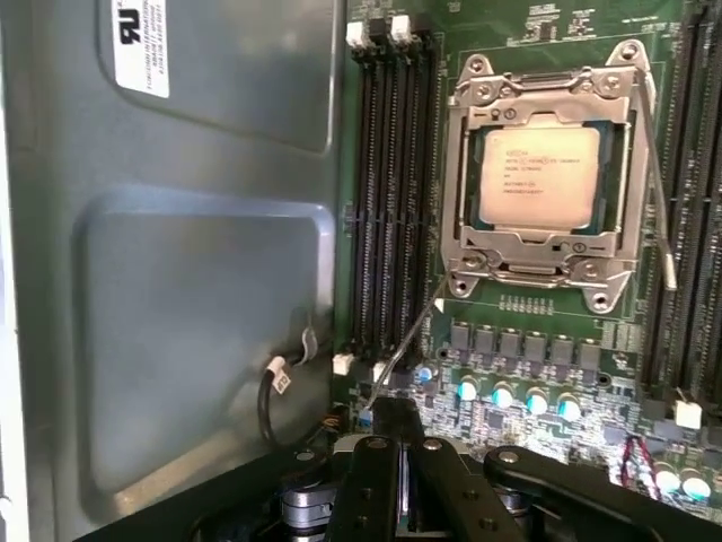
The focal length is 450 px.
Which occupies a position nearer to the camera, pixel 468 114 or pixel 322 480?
pixel 322 480

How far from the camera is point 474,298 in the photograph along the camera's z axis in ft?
0.643

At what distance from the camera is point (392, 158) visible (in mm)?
203

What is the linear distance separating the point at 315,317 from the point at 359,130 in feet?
0.301

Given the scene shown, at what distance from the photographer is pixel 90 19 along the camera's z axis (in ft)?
0.335

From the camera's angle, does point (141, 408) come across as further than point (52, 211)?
Yes

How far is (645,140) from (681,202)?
1.03 inches

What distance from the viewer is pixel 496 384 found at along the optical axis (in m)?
0.194

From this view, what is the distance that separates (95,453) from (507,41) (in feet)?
0.666

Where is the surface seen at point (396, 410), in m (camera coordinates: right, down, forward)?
(0.011, 0.044, 0.145)

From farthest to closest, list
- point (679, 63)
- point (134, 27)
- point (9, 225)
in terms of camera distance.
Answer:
point (679, 63), point (134, 27), point (9, 225)

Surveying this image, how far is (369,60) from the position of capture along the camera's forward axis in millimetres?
197

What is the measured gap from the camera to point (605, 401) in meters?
0.179

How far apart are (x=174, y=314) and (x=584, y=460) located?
17.1cm

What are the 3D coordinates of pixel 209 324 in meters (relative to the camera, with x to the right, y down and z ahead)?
(-0.053, 0.017, 0.154)

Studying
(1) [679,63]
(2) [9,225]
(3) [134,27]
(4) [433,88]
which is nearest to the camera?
(2) [9,225]

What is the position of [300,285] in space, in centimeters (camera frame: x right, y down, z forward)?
(-2.8, 0.4, 20.7)

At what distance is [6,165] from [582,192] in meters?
0.174

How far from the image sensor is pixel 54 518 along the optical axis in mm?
105

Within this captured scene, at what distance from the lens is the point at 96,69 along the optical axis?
0.342ft

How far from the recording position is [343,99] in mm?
208

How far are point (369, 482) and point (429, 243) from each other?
127mm
